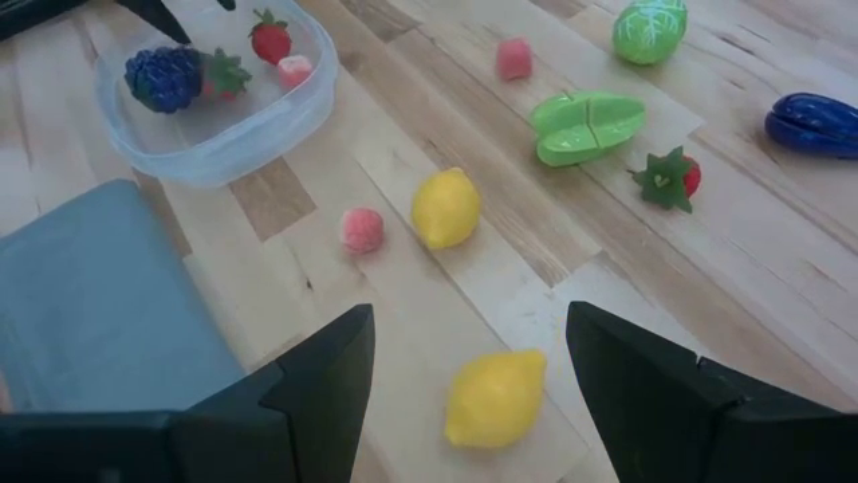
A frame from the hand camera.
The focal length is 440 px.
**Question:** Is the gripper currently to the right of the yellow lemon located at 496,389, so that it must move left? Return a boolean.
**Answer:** false

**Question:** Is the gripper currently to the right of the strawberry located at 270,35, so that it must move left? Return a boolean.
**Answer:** true

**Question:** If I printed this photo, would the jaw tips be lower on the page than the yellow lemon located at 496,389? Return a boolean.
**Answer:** false

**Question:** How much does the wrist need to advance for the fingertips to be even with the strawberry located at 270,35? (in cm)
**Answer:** 30.0 cm

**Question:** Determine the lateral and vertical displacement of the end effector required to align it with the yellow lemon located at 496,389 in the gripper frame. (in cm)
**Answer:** 2.1 cm to the right; 8.4 cm down

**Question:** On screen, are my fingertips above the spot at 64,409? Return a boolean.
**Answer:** true

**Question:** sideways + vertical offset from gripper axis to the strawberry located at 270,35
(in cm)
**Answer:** 14.4 cm to the left; 9.1 cm up

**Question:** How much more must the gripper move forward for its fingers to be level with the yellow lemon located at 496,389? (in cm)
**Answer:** 7.7 cm

